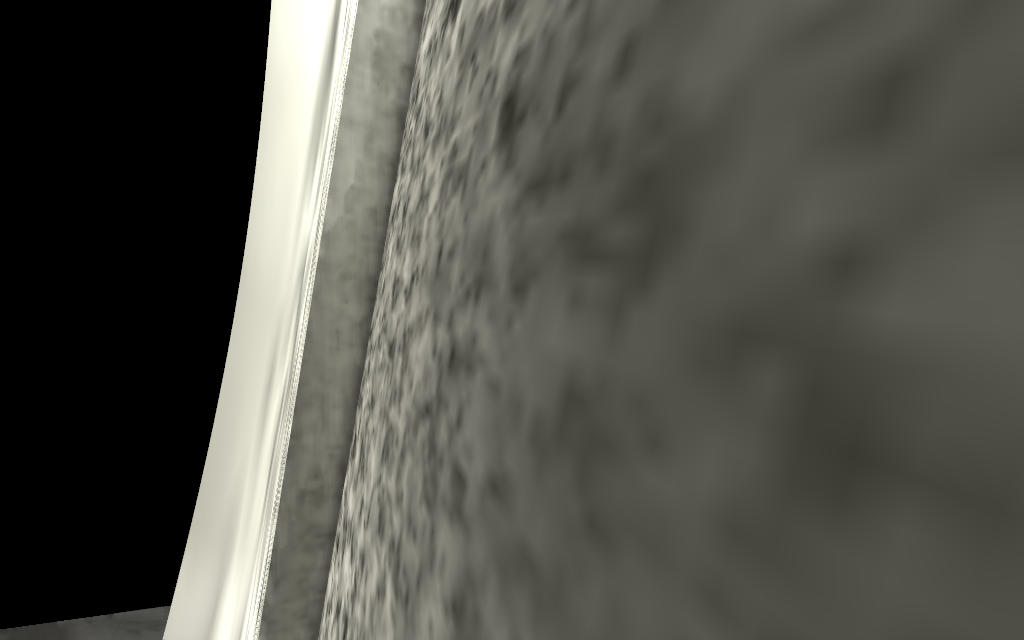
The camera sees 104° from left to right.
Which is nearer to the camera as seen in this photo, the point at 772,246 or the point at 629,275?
the point at 772,246

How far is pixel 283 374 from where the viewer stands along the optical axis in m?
0.07

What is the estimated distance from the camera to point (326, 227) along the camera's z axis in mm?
658

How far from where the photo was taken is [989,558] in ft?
0.20

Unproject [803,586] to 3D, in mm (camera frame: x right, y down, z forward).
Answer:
(60, 55, 82)

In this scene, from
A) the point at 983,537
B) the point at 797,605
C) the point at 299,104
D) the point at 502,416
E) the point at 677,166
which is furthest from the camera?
the point at 502,416

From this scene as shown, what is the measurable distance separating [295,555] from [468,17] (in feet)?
2.82

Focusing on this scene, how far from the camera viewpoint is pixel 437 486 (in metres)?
0.29

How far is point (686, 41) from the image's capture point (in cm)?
13.3

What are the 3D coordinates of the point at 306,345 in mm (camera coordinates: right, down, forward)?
(-344, 43, 673)

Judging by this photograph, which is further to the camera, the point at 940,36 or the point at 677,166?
the point at 677,166

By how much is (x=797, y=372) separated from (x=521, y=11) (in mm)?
291

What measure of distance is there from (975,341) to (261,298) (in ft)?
0.33

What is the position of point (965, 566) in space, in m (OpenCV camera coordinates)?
(0.072, 0.039, 0.064)

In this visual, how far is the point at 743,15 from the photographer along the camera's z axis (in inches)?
4.51

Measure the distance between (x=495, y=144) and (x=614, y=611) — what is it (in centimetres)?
26.7

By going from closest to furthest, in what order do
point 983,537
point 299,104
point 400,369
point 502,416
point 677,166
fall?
point 299,104 < point 983,537 < point 677,166 < point 502,416 < point 400,369

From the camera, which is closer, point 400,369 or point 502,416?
point 502,416

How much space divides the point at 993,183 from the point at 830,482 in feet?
0.20

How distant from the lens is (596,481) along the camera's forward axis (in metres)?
0.14

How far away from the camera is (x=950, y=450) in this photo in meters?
0.07

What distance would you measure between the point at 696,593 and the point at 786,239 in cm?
9.1

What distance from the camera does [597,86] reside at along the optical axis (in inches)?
6.93
